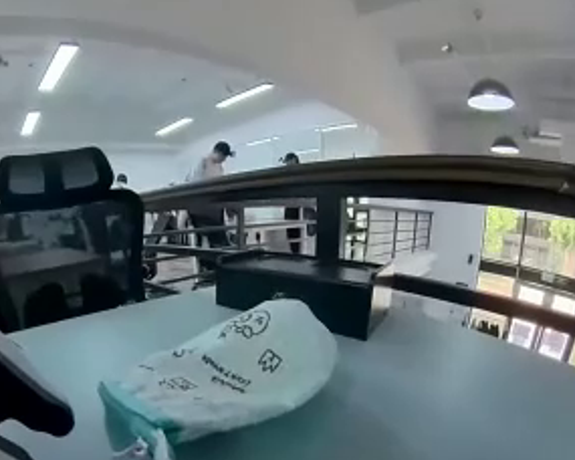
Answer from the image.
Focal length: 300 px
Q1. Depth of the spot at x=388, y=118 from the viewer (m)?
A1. 4.9

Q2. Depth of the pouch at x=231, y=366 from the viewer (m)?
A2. 0.2

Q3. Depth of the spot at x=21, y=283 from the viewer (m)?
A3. 0.6

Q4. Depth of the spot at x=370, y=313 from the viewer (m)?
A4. 0.4

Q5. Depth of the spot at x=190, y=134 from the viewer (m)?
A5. 5.5

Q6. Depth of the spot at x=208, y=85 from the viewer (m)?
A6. 4.7

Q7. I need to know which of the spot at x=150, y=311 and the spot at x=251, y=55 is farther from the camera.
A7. spot at x=251, y=55

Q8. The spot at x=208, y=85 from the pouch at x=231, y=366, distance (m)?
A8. 5.1

